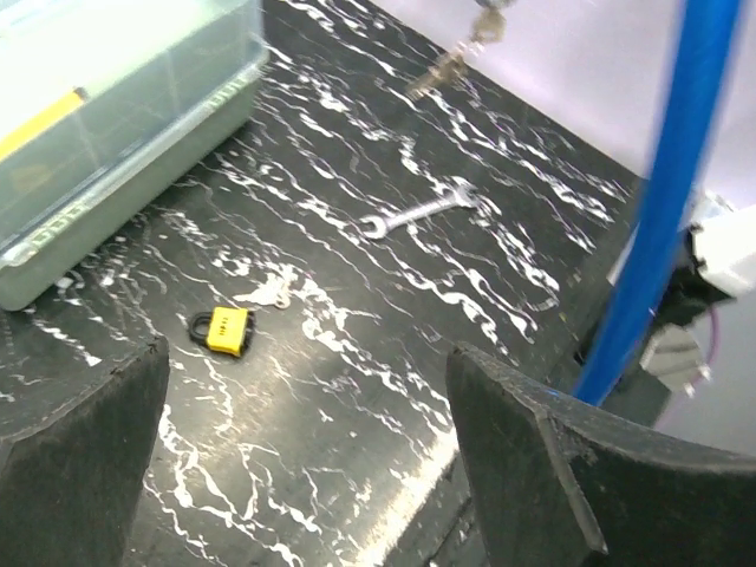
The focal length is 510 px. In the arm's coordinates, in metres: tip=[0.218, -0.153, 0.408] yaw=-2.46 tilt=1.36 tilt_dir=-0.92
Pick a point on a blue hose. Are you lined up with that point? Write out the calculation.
Blue hose: at (692, 77)
Spot straight below the gripper: (246, 492)
Gap right in the image ≈ 0.081 m
Gap up in the image ≈ 0.045 m
Image right, in the arm's axes = (cos(yaw), sin(yaw)) = (cos(-2.46), sin(-2.46)) = (-0.777, -0.630)
Image up, in the arm's axes = (-sin(yaw), cos(yaw)) = (0.630, -0.777)
Move = gap right × image right + gap up × image up = 0.081 × (-0.777, -0.630) + 0.045 × (0.630, -0.777) = (-0.035, -0.086) m
New position = tip + move = (0.218, -0.153) + (-0.035, -0.086) = (0.183, -0.239) m
Length of the move = √((-0.035)² + (-0.086)²) = 0.093 m
Lined up (within 0.02 m)? 0.093 ≥ 0.02, so no
